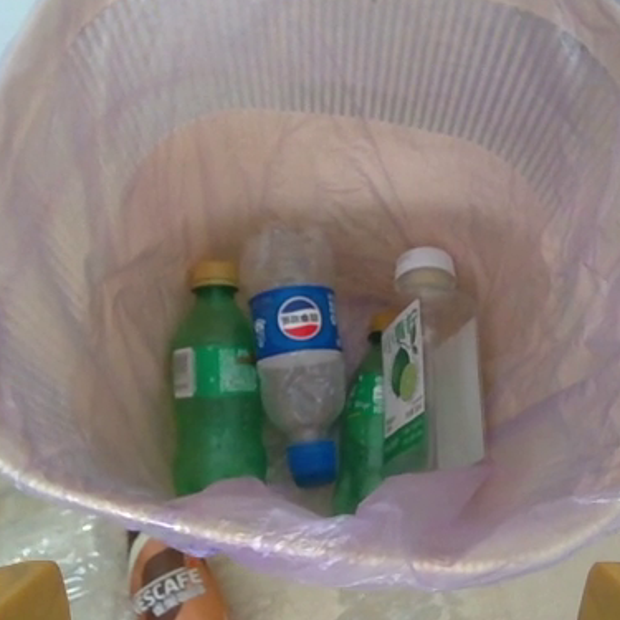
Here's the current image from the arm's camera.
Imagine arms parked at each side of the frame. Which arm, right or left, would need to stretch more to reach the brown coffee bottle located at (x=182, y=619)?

Right.

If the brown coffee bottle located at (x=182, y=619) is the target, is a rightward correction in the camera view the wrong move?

Yes.

